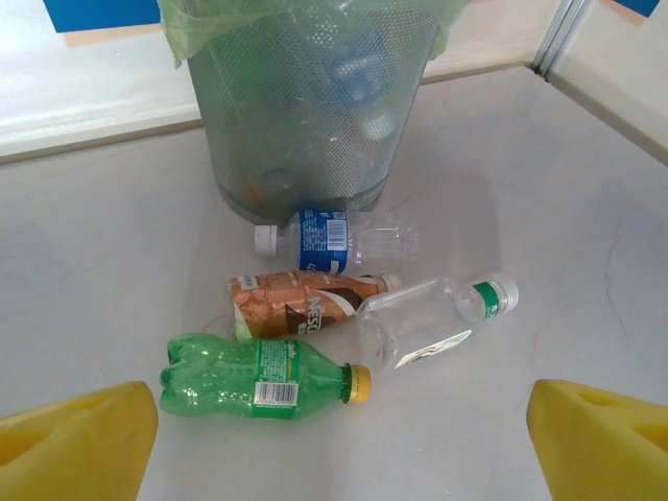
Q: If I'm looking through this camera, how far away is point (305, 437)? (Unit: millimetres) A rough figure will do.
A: about 329 millimeters
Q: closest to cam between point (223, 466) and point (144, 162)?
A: point (223, 466)
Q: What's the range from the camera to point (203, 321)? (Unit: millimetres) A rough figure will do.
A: about 384 millimeters
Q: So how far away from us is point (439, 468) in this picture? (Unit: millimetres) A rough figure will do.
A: about 325 millimeters
